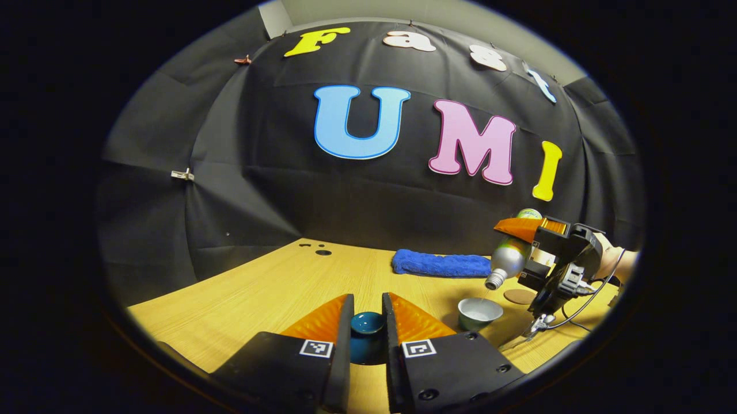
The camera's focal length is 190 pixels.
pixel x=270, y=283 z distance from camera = 31.5 centimeters
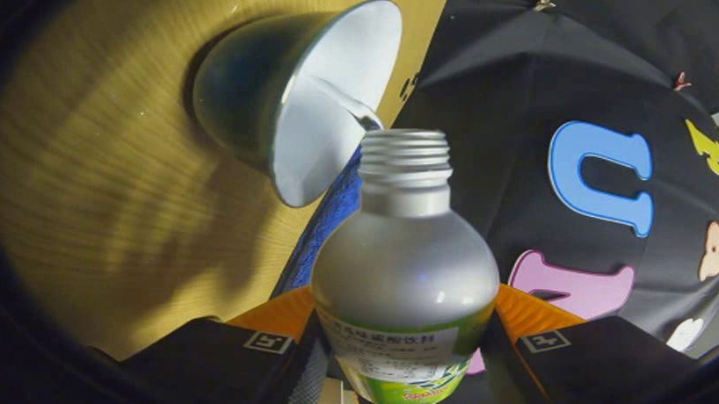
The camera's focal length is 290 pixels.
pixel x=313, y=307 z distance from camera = 11.0 centimeters
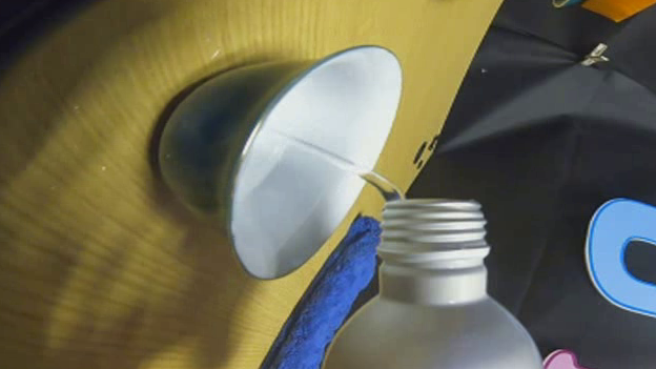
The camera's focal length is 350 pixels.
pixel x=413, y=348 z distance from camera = 6.9 centimeters
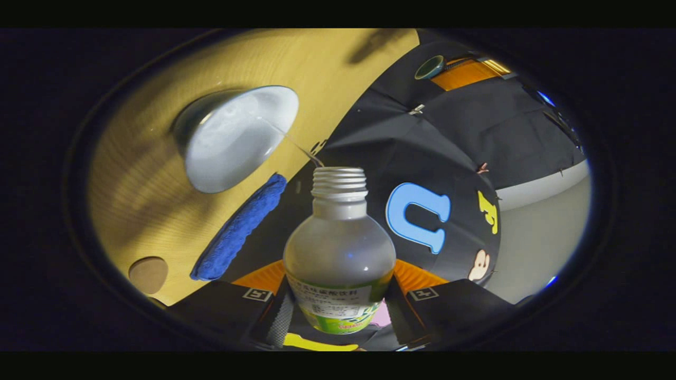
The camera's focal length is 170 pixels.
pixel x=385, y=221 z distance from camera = 57.1 centimeters
